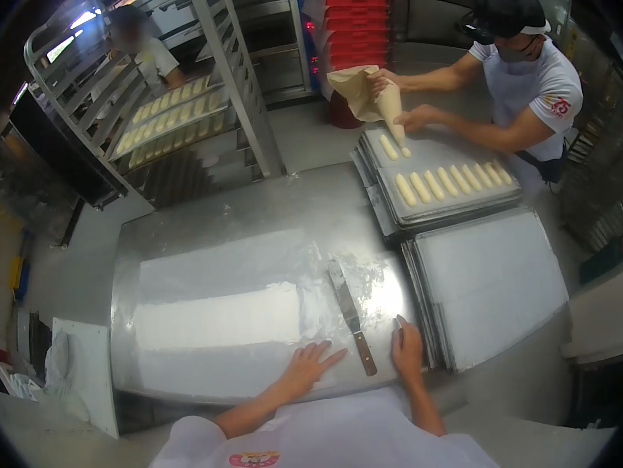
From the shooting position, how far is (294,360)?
18.87 inches

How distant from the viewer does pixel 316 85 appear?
2084mm

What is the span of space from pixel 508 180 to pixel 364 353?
0.65 m

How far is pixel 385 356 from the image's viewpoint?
514 mm

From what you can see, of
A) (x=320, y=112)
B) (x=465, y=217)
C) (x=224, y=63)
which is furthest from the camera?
(x=320, y=112)

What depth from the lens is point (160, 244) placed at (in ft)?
2.32

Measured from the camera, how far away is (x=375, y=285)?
1.998ft

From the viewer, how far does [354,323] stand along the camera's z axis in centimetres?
56.2

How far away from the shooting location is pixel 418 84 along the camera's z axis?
59.7 centimetres

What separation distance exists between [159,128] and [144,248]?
16.80 inches

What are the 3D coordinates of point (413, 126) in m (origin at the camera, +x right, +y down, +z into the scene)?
(0.299, -0.310, 0.598)

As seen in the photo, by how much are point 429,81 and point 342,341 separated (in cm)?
82.2

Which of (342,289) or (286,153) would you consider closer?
(342,289)

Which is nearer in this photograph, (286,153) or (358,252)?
(358,252)

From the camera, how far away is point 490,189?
0.53m

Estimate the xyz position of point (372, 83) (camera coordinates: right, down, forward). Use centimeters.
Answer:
(18.9, -46.2, 61.5)

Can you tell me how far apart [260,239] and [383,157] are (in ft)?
1.37

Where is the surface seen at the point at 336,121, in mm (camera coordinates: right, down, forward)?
(252, -1094, 2149)

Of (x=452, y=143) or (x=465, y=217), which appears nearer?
(x=465, y=217)

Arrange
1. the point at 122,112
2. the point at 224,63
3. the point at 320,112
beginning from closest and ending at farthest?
the point at 224,63
the point at 122,112
the point at 320,112

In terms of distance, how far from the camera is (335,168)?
0.80 metres

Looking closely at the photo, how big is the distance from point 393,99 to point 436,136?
0.543 ft

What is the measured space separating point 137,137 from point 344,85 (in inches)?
29.29
